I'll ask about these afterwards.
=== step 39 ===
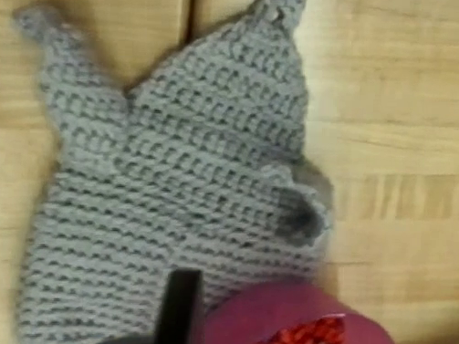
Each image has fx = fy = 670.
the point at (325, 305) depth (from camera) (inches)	12.0
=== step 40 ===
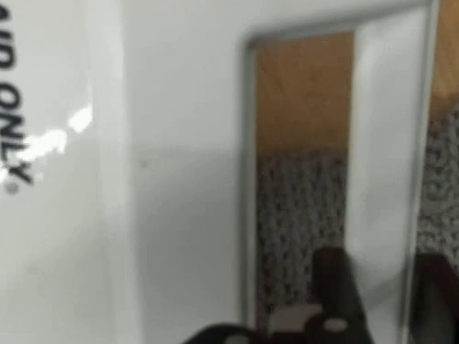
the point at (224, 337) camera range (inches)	4.6
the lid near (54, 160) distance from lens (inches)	5.7
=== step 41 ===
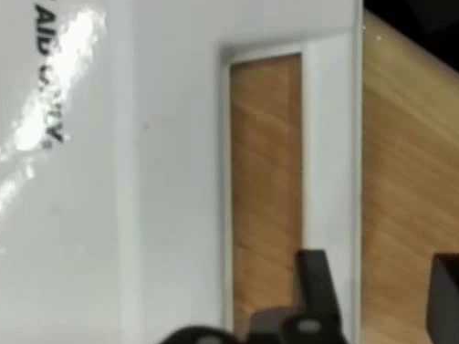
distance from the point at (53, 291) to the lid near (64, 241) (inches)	0.6
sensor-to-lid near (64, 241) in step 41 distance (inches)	8.3
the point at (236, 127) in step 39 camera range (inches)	12.4
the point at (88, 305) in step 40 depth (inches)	6.1
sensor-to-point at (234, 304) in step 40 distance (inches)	5.8
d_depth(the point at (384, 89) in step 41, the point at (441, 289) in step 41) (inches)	2.3
